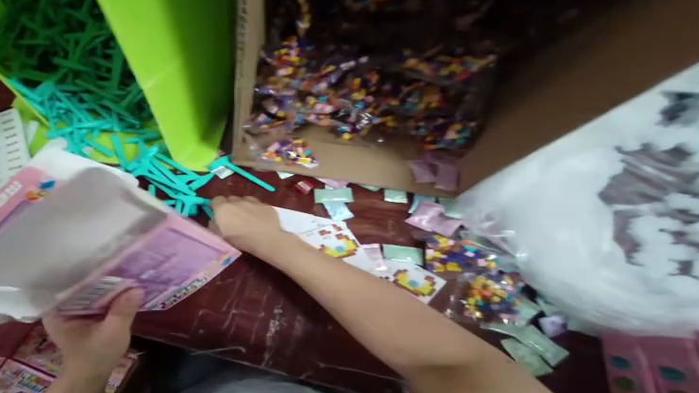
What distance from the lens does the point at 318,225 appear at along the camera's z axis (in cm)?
45.4

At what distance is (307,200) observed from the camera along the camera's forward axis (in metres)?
0.480

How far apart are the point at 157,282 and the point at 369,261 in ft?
0.971

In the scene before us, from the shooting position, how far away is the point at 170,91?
34.3 centimetres

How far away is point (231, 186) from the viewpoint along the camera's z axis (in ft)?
1.505

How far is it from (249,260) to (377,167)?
0.915ft

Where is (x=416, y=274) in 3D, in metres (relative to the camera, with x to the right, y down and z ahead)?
(0.087, 0.141, 0.466)

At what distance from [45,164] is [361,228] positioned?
46.4 centimetres

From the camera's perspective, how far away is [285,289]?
1.278 feet

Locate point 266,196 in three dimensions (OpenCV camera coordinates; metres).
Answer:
(-0.121, -0.004, 0.471)

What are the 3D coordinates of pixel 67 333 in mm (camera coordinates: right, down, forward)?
(-218, 147, 169)

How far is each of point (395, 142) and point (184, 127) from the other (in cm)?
33.3

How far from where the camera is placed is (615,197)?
675 mm

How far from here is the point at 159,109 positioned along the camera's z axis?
1.114 feet

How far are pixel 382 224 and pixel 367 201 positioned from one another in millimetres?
51

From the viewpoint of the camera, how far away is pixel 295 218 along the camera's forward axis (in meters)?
0.450

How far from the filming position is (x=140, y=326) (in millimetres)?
299
